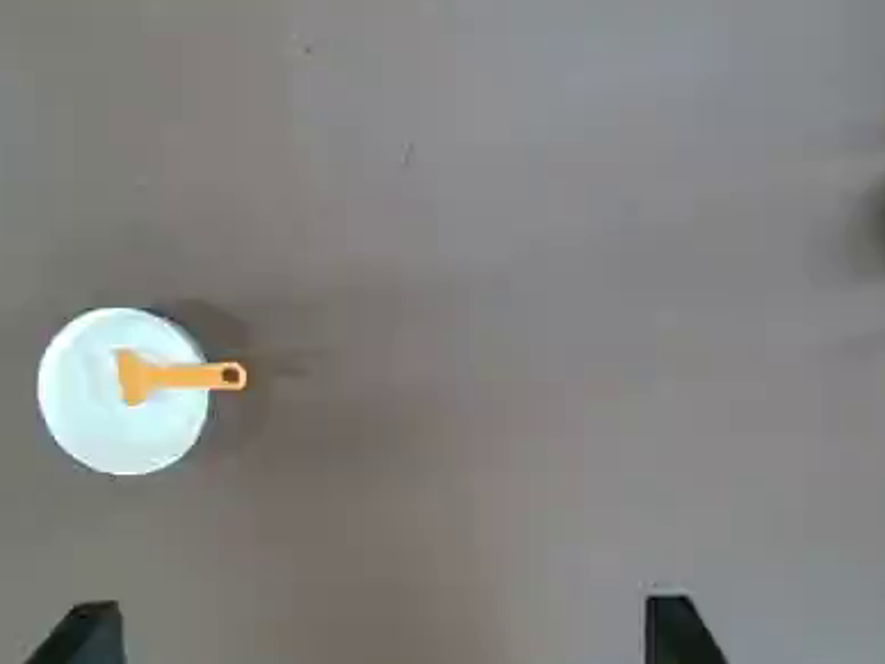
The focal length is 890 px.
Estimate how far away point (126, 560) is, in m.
0.679
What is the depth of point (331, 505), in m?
0.668
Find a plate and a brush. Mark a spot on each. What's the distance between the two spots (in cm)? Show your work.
Plate: pixel (108, 391), depth: about 63.9 cm
Brush: pixel (181, 377), depth: about 61.8 cm
Difference across the image: about 6.1 cm
Depth difference = 63.9 - 61.8 = 2.1 cm
Straight-line distance = sqrt(difference across the image^2 + depth difference^2) = sqrt(6.1^2 + 2.1^2) = 6.5 cm
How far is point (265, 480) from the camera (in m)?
0.666
